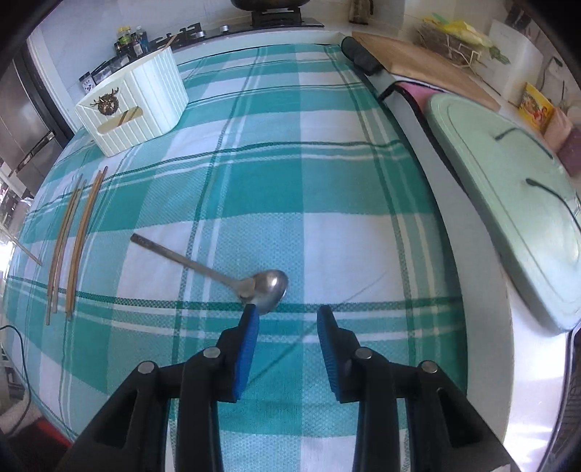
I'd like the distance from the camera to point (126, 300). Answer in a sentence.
Point (126, 300) has a depth from the camera of 0.164 metres.

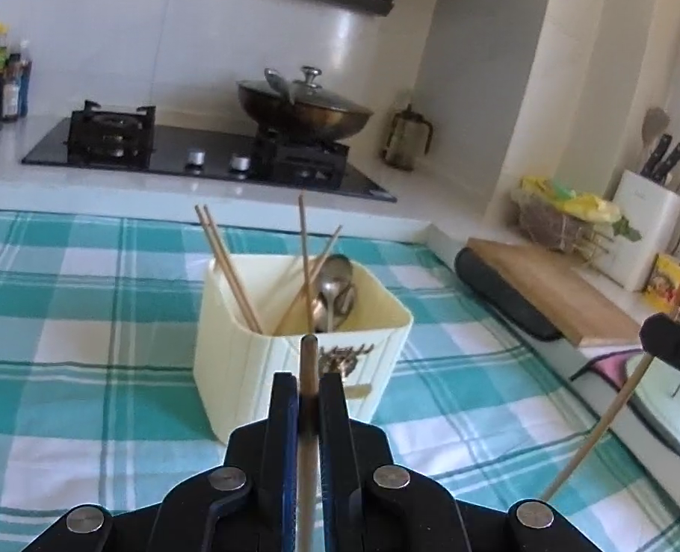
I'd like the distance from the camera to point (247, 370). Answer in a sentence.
Point (247, 370) has a depth from the camera of 0.331 metres.

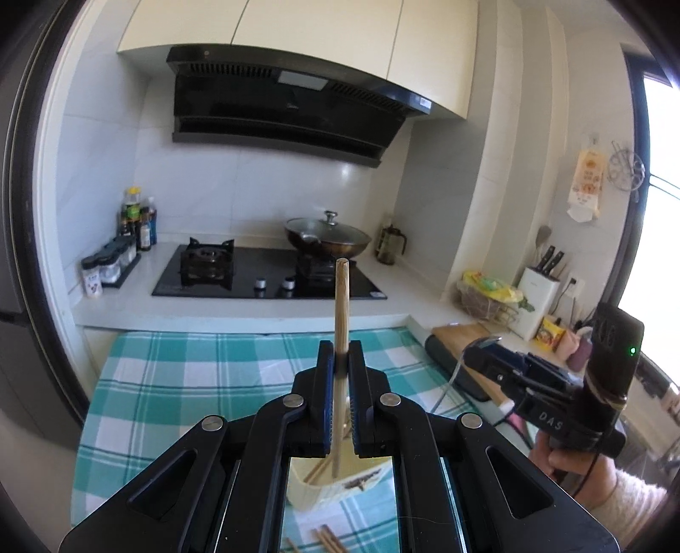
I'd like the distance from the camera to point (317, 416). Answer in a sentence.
Point (317, 416) has a depth from the camera of 0.072 metres.

